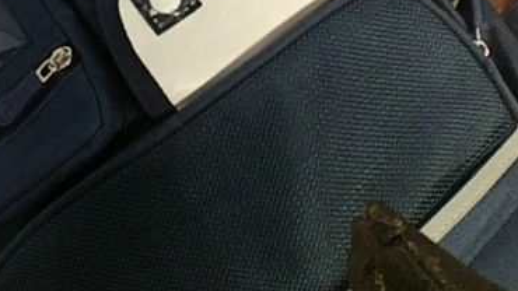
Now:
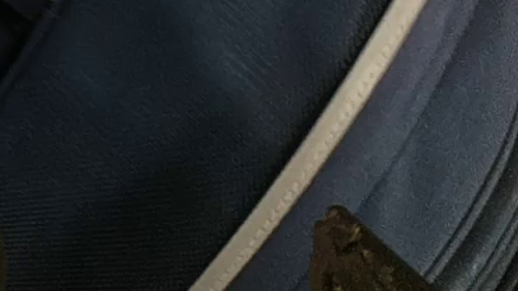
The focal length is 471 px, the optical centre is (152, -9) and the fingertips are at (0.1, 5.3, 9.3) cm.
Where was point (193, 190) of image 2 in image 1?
out of view
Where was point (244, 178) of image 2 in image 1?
out of view
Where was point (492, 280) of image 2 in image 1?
out of view
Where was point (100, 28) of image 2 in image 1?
[215, 149]
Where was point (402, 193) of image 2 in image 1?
out of view
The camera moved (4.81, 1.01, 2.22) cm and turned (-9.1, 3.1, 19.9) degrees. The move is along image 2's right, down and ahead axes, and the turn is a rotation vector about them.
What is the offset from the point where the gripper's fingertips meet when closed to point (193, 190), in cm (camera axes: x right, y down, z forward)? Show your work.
In image 1: out of view, so can't triangulate
Depth by eye ≈ 14.5 cm
Right of the camera ≈ 1.4 cm
Down from the camera ≈ 6.6 cm
From the fingertips = (right, down, depth) - fingertips = (1.4, 6.6, 14.5) - (0.1, 5.3, 9.3) = (1.3, 1.3, 5.2) cm
Would closing now pinch that exact spot? no
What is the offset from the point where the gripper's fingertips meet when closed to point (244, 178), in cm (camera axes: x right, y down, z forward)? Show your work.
In image 1: out of view, so can't triangulate
Depth by eye ≈ 14.2 cm
Right of the camera ≈ 3.0 cm
Down from the camera ≈ 6.1 cm
From the fingertips = (right, down, depth) - fingertips = (3.0, 6.1, 14.2) - (0.1, 5.3, 9.3) = (2.9, 0.8, 4.9) cm
Would closing now pinch that exact spot? no
